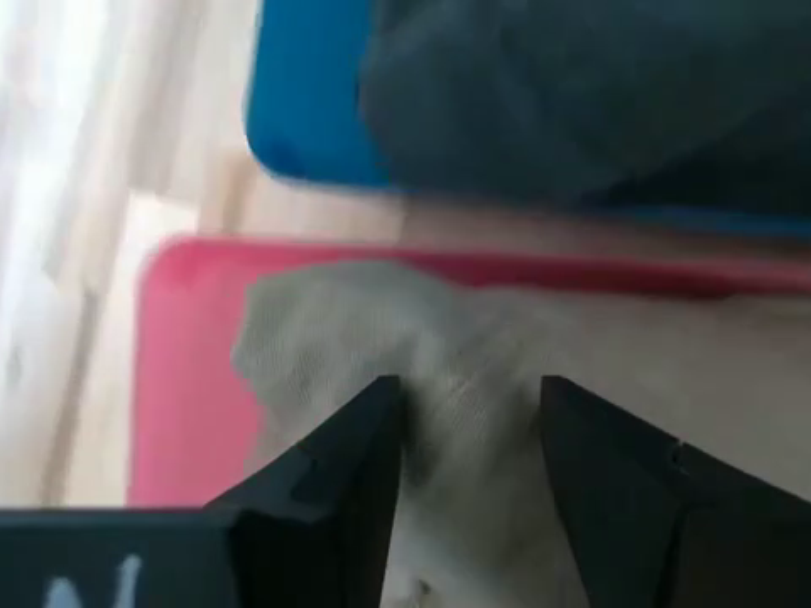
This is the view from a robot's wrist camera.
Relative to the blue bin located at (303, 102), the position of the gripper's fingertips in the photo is lower.
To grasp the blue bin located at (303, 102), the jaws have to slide left.
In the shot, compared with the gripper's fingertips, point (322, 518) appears lower.
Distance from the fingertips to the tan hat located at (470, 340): 19 mm.
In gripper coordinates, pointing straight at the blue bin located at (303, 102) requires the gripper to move up.
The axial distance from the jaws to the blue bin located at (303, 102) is 86 mm.
